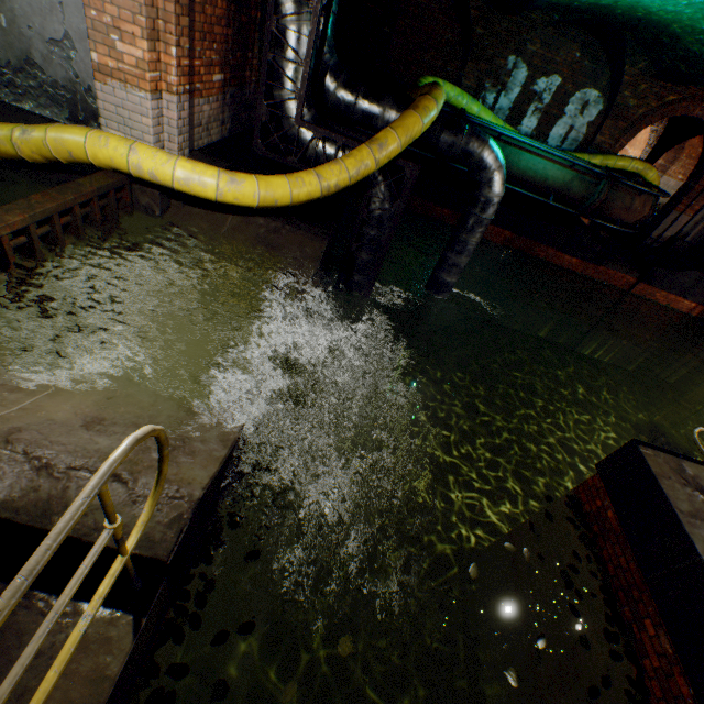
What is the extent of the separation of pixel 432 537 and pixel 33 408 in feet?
24.8

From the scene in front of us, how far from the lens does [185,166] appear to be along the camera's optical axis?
4344 millimetres

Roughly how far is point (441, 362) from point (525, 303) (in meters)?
4.34

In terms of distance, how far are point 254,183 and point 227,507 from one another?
4.00 m

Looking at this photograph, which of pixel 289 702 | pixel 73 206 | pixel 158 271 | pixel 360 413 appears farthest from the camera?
pixel 360 413

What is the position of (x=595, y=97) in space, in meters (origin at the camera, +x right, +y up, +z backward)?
(8.01, 8.37, -11.57)

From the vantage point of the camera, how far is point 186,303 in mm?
4262

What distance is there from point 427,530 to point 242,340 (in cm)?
620

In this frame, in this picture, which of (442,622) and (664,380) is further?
(664,380)

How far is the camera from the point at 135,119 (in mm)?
4297

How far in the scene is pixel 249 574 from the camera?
6203mm

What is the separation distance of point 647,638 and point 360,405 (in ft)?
24.3

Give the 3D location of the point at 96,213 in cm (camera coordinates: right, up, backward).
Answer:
(-306, 165, -421)

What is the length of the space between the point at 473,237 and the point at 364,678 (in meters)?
8.40

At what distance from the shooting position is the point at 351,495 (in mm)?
8305

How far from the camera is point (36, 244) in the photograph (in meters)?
3.54

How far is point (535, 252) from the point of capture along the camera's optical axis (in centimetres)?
1280

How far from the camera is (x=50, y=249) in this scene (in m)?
3.87

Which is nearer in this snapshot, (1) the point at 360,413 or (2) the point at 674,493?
(2) the point at 674,493

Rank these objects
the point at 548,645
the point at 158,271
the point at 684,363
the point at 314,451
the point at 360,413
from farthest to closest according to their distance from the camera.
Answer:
the point at 684,363 > the point at 360,413 > the point at 314,451 > the point at 548,645 > the point at 158,271

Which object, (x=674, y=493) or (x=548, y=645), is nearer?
(x=674, y=493)

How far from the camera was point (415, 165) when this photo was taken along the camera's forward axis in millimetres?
5703

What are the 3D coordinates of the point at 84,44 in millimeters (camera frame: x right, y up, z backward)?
(-3397, 3900, -4465)
